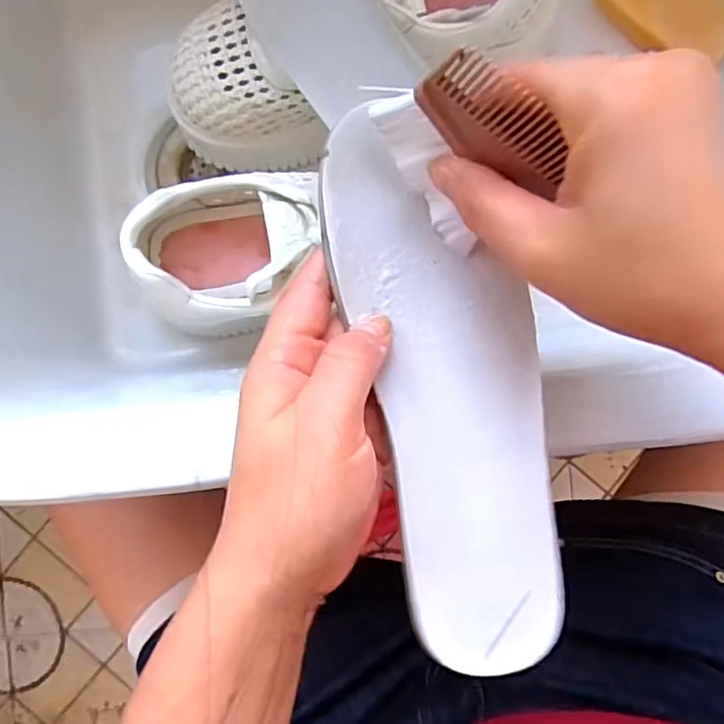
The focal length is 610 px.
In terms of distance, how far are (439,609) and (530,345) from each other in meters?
0.111

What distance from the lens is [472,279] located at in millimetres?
246

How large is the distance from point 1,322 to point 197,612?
0.227 meters

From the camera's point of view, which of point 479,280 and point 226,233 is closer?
point 479,280

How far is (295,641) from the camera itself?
0.222m

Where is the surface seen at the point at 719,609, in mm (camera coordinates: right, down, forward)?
(232, 161, 396)

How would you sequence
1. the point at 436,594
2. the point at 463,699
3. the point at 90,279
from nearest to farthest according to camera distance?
the point at 436,594, the point at 463,699, the point at 90,279

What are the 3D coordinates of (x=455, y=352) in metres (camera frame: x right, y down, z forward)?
(0.038, -0.004, 0.246)

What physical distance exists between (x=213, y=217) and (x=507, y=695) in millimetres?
334

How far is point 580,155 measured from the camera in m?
0.170

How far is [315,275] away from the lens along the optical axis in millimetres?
235

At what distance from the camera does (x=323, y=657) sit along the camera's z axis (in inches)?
16.19

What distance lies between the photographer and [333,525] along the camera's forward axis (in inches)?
7.97

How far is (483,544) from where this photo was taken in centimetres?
24.4

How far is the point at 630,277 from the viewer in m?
0.171

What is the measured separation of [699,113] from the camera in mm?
158

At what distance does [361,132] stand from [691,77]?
0.112m

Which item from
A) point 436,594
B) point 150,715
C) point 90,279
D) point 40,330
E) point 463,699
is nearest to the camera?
point 150,715

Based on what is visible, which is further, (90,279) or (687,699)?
(90,279)

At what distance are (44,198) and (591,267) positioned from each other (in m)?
0.356

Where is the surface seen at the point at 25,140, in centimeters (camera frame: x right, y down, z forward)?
(-21.0, -13.8, 38.0)

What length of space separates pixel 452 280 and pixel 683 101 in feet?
0.346

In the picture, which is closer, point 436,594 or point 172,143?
point 436,594
